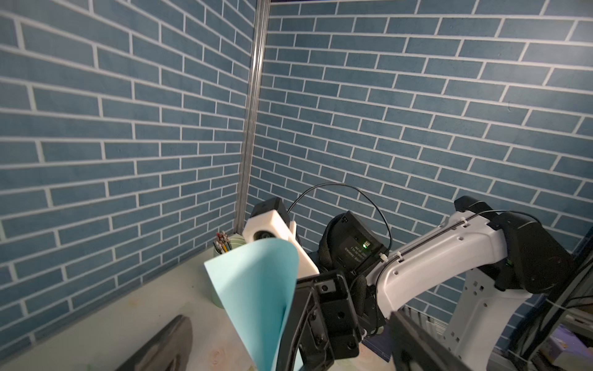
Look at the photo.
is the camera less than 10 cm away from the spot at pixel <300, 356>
nope
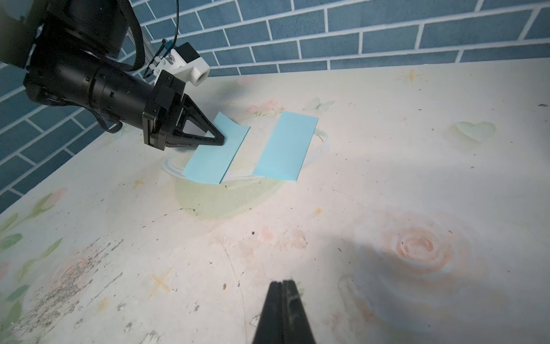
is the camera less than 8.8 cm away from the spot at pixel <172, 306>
nope
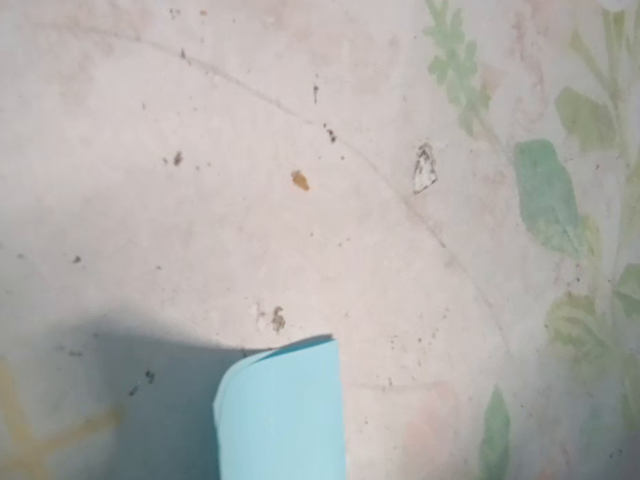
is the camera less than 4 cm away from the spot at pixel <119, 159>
nope
